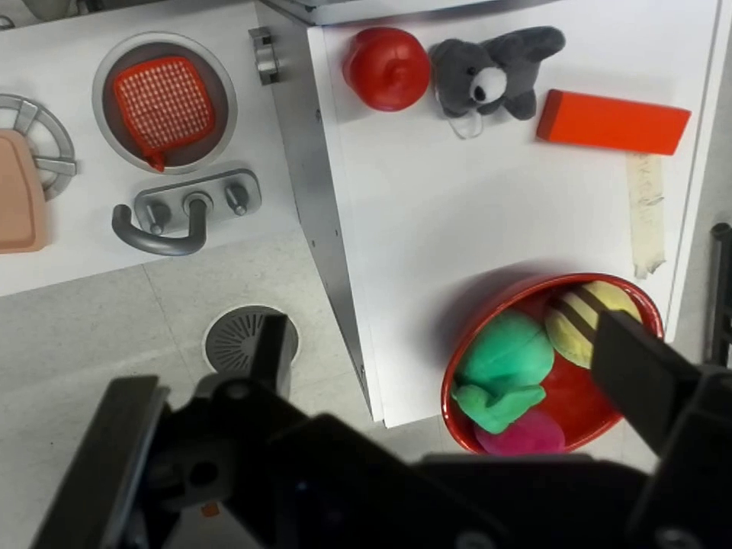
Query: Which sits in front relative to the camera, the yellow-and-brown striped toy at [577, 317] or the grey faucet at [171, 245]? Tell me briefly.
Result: The nearer one is the yellow-and-brown striped toy.
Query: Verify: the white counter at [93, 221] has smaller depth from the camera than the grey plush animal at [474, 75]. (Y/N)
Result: N
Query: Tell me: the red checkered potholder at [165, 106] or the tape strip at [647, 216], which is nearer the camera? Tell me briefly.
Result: The tape strip is in front.
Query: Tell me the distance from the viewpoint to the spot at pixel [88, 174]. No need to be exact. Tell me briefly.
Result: Its depth is about 26 inches.
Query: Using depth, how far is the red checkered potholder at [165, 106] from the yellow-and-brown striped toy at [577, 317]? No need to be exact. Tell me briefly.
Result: I'd say 22 inches.
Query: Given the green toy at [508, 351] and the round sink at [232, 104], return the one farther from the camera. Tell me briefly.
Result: The more distant is the round sink.
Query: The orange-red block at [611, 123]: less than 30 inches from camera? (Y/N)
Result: Y
